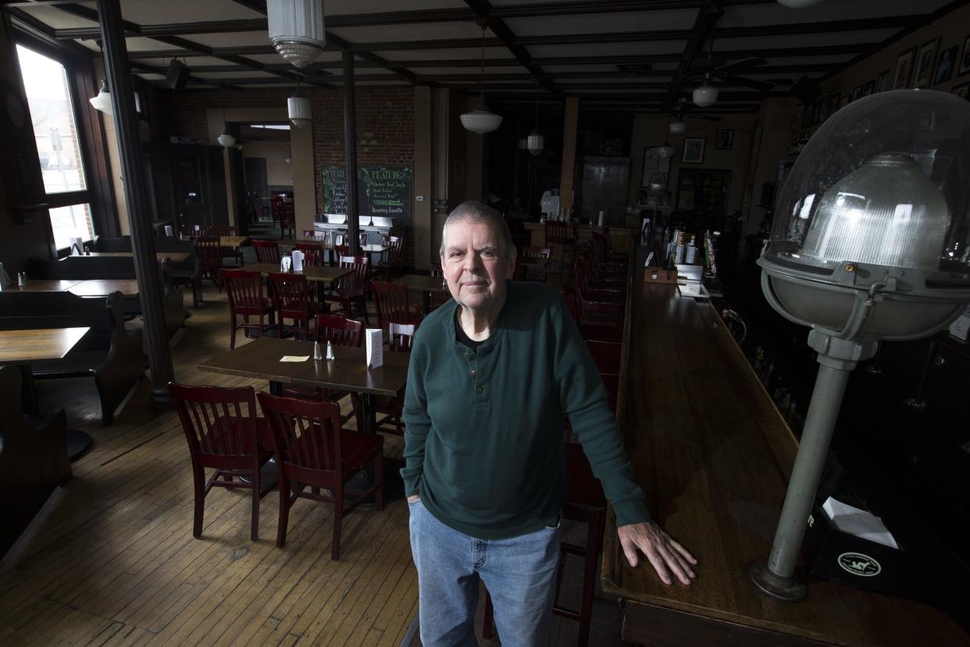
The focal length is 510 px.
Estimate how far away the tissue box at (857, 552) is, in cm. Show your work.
Opposite edges: (805, 541), (911, 569)
True size ~ 22.8 cm
Apparent size = sqrt((911 - 805)**2 + (569 - 541)**2) = 110 px
Depth = focal length * true size / apparent size = 510 * 22.8 / 110 = 105.7 cm
